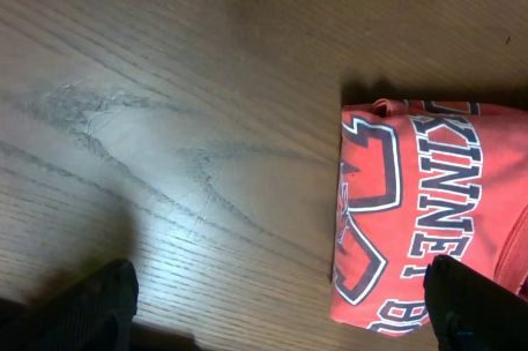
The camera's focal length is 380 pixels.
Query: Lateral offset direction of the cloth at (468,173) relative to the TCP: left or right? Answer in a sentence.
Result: In the photo, the cloth is found to the right of the gripper.
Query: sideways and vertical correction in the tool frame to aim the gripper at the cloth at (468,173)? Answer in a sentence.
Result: The in-plane displacement from the gripper axis to the cloth at (468,173) amounts to 121mm right and 52mm down.
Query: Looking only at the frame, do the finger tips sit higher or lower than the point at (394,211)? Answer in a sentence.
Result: The finger tips are lower in the frame.
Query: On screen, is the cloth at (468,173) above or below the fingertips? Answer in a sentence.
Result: In the photo, the cloth at (468,173) is above the fingertips.
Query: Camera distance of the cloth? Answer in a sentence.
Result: The cloth appears at a camera distance of 243mm.
